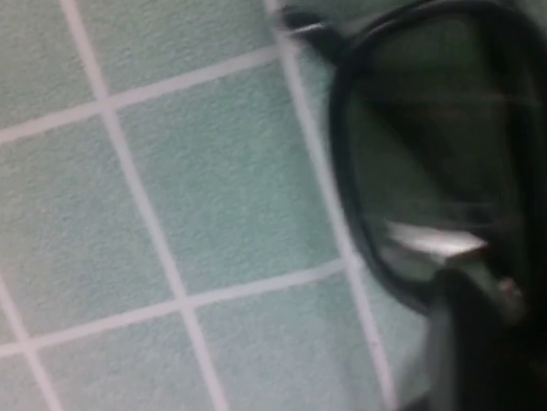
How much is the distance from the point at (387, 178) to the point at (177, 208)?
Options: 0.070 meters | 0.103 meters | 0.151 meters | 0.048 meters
0.048 meters

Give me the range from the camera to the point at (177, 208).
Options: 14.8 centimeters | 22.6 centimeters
14.8 centimeters

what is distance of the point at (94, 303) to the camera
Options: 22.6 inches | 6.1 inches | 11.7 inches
6.1 inches

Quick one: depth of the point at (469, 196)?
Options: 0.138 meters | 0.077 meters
0.138 meters

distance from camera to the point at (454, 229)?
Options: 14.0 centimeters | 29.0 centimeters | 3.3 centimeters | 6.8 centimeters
14.0 centimeters

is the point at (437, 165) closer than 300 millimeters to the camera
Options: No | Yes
Yes

